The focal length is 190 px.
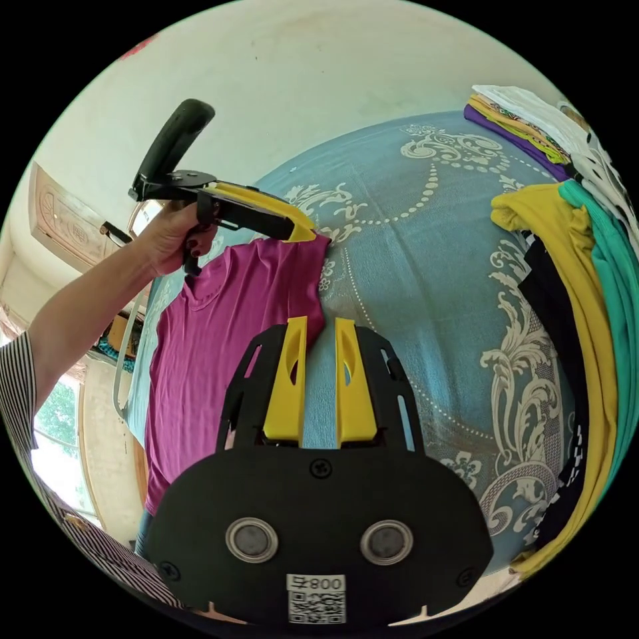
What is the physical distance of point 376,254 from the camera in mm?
222

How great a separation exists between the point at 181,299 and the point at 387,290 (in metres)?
0.611

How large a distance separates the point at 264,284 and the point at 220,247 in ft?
1.119

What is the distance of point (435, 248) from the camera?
0.601 feet

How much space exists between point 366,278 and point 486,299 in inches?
5.29

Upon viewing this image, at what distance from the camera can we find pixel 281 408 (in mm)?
67

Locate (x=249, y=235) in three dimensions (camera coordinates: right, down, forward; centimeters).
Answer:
(-18.5, -22.5, 42.5)

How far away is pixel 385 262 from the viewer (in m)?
0.211

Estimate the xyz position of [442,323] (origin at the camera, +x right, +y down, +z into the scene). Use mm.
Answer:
(114, -2, 155)

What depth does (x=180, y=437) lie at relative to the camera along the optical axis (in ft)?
0.932

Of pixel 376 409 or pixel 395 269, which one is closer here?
pixel 376 409

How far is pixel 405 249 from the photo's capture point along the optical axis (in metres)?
0.203

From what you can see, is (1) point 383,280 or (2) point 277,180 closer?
(1) point 383,280

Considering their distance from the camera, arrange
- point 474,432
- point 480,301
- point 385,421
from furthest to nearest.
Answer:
1. point 480,301
2. point 474,432
3. point 385,421

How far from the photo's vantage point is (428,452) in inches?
4.64

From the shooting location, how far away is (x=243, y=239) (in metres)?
0.437

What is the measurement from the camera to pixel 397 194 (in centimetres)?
24.3

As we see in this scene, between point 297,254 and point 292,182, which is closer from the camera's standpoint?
point 297,254

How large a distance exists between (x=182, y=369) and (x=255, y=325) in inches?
10.42

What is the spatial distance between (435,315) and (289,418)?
0.161 m

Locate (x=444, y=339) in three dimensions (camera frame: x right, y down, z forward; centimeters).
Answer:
(11.2, 1.3, 15.0)

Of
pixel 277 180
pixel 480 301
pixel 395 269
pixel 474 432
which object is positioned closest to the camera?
pixel 474 432

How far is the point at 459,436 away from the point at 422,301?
0.429ft
